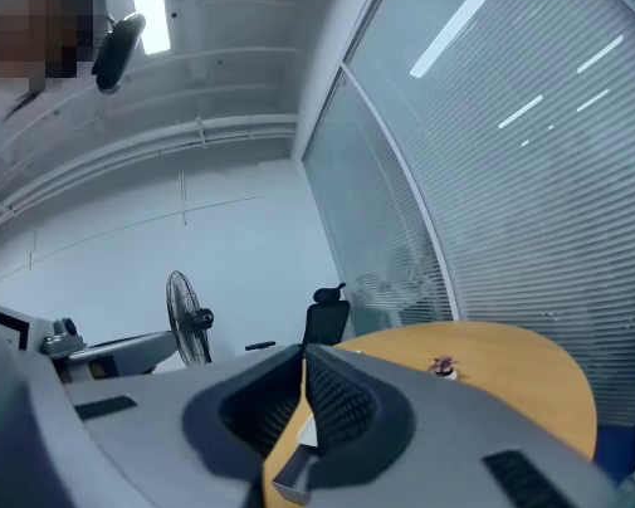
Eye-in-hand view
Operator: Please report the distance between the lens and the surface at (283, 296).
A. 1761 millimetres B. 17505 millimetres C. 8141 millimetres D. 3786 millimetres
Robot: A
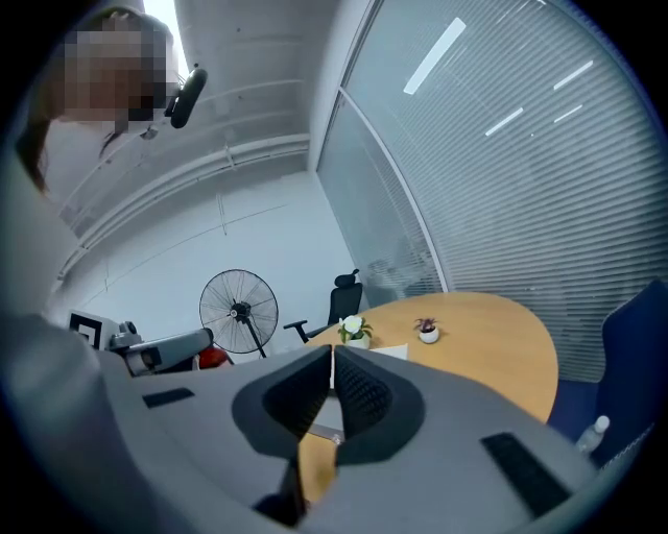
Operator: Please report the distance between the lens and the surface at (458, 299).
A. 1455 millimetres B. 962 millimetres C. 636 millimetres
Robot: C
